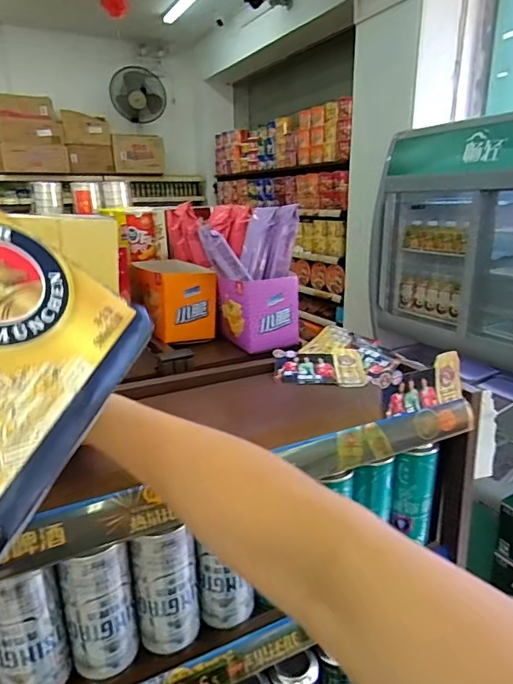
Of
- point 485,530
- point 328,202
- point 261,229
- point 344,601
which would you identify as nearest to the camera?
point 344,601

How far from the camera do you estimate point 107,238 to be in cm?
56.1

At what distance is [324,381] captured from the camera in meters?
0.628

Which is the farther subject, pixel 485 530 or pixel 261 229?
pixel 485 530

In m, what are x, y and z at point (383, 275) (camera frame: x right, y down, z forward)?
(0.595, -0.312, 2.184)

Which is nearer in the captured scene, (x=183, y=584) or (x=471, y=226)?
(x=183, y=584)

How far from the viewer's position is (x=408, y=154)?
206.7cm

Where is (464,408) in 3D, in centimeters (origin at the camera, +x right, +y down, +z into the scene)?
(25.1, 8.1, 56.4)

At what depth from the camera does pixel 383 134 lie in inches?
88.49

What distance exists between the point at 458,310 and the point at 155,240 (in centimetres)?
141.8

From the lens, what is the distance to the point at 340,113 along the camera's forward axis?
8.402ft

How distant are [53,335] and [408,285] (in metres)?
2.097

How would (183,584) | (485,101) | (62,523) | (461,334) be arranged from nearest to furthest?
(62,523)
(183,584)
(461,334)
(485,101)

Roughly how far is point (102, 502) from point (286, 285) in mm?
433

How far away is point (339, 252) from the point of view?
2.839 meters

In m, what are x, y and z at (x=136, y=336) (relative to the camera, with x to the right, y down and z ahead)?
(-0.085, -0.004, 0.333)

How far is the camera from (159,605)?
473mm

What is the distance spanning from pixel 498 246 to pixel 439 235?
9.19 inches

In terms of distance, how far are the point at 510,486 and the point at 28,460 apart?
5.717 ft

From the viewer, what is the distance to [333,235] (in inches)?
112.27

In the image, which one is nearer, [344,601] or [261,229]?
[344,601]

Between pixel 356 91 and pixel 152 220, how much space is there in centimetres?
185.1

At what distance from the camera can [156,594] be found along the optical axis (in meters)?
0.469
